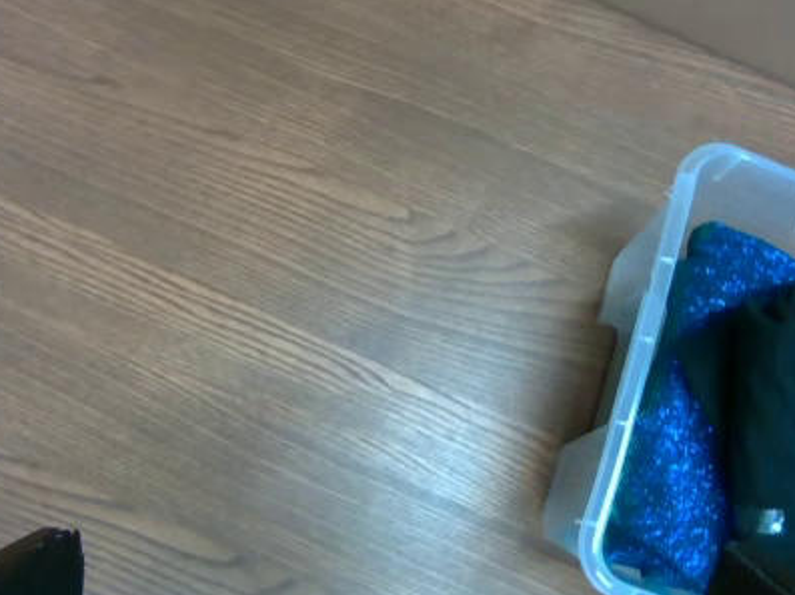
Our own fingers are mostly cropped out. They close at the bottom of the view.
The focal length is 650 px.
Q: How much farther forward along the gripper's pointing direction is the sparkly blue cloth seen at (x=665, y=525) than the fingertips? Measure in millimeters. Roughly is fine.
A: 205
Q: In the photo, does the sparkly blue cloth seen at (x=665, y=525) appear to the left of the hand? Reply YES or NO.
A: NO
